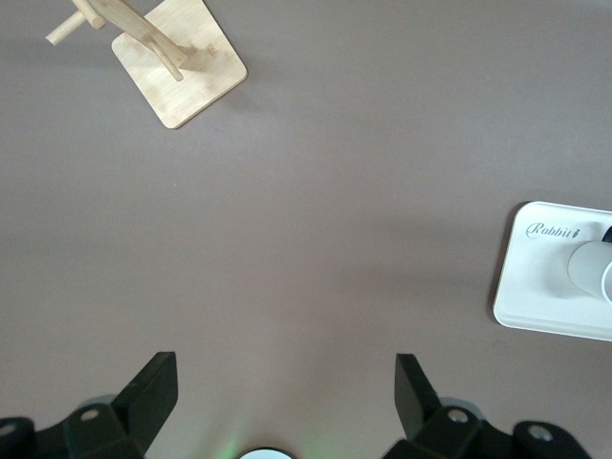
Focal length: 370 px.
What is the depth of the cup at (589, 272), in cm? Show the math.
Physical span ~ 8.7 cm
Edge pixels: (589, 242), (589, 294)
Span in the image = 294 - 242 = 52 px
Distance = focal length * physical span / span in the image = 370 * 8.7 / 52 = 61.9 cm
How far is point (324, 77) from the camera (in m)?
0.59
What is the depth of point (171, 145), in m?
0.61
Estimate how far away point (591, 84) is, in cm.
57.6
